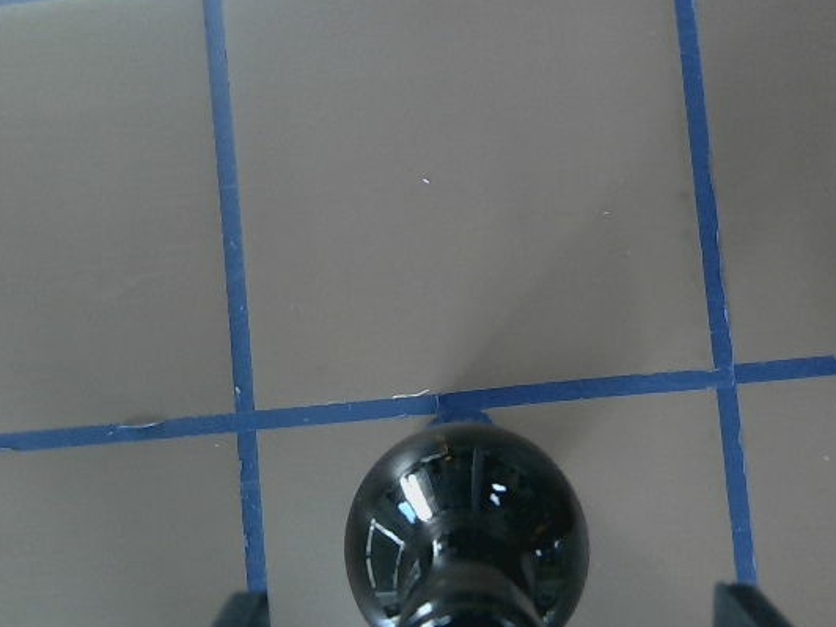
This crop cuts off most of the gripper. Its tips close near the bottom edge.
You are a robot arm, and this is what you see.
forward gap from the fingertips along the gripper's axis to the wine @ [469, 549]	1.8 cm
the wine @ [469, 549] left-right offset from the gripper axis	Left 0.3 cm
